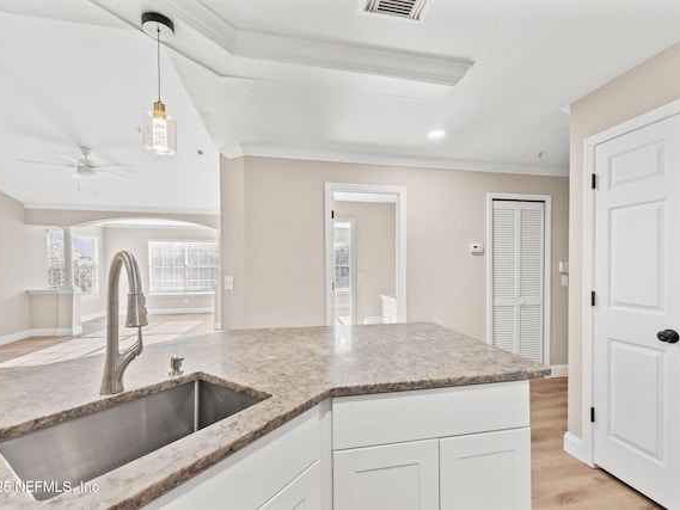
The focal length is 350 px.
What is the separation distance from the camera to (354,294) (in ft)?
19.6

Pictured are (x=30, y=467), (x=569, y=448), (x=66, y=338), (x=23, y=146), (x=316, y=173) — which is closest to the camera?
(x=30, y=467)

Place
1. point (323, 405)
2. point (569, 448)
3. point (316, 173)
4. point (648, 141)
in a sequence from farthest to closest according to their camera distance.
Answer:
point (316, 173) > point (569, 448) > point (648, 141) > point (323, 405)

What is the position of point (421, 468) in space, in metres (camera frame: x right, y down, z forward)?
(0.28, 0.72, 1.17)

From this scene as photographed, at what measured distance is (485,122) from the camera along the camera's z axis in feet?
8.81

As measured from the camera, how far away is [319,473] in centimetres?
106

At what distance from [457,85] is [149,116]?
1716 millimetres

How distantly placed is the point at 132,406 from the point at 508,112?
280 centimetres

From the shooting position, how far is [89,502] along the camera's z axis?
56 cm

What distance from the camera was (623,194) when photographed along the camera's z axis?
1960mm

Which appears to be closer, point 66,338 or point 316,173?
point 316,173

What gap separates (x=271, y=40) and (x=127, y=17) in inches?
24.5

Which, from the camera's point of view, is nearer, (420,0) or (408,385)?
(408,385)

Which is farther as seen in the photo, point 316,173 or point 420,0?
point 316,173

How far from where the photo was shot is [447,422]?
1187 mm

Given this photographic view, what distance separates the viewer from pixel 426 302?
3670mm

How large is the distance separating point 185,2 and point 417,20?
1008 millimetres

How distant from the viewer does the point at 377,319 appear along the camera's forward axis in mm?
5888

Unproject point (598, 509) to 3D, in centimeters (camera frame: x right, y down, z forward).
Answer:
(137, 135, 181)

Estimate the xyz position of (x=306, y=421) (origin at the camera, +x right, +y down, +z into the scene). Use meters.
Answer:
(-0.10, 0.48, 1.00)

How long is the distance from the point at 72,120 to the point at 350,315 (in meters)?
4.58

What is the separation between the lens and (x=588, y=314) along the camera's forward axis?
7.18ft

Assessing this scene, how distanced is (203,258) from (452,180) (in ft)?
26.4
